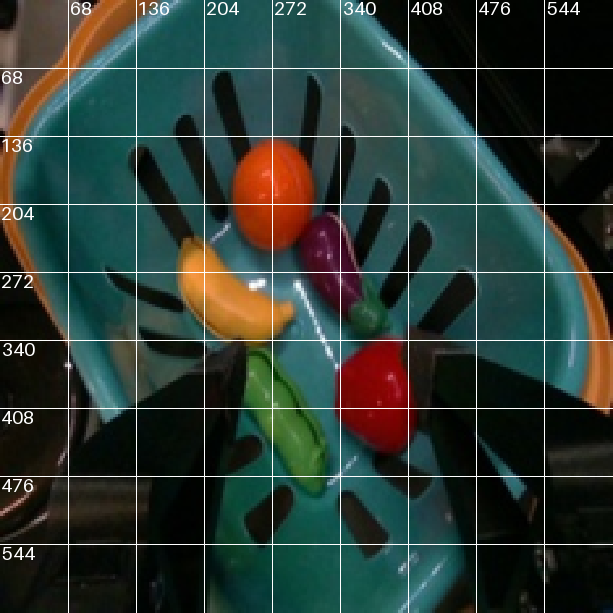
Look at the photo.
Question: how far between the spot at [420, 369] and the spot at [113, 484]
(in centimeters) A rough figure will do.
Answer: 10

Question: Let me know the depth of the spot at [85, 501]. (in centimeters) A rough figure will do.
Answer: 7

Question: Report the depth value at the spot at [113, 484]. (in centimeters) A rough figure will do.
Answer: 7

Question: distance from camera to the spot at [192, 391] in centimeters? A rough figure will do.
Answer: 10

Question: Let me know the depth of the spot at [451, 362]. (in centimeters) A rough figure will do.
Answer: 11

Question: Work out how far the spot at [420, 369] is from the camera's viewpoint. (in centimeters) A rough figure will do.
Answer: 13

